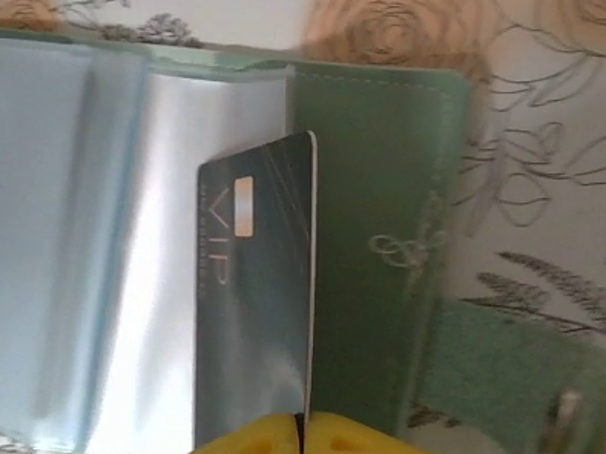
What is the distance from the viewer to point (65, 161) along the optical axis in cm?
15.4

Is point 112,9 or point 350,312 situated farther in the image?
point 112,9

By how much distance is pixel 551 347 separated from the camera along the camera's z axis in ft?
0.359

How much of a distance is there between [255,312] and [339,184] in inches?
1.27

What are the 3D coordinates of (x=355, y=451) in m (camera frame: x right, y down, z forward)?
(0.007, 0.029, 0.079)

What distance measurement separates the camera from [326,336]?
0.125 meters

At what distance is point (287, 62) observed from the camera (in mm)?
131

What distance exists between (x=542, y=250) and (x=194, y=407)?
0.262ft

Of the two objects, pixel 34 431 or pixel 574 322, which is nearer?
pixel 574 322

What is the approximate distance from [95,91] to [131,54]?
0.014 m

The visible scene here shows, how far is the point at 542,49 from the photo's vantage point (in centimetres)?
11.1

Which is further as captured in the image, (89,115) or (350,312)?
(89,115)

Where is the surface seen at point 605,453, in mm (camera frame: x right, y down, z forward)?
(53, 40, 106)

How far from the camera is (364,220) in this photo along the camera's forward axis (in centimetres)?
12.3

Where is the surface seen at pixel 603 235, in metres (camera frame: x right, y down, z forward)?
(0.053, 0.001, 0.107)

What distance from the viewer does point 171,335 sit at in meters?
0.140

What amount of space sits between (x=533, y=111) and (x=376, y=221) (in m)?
0.036

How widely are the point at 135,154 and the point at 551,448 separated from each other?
0.360 ft

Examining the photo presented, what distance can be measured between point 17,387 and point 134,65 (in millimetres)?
90

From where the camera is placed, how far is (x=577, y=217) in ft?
0.356

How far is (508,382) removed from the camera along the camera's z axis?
11.2cm
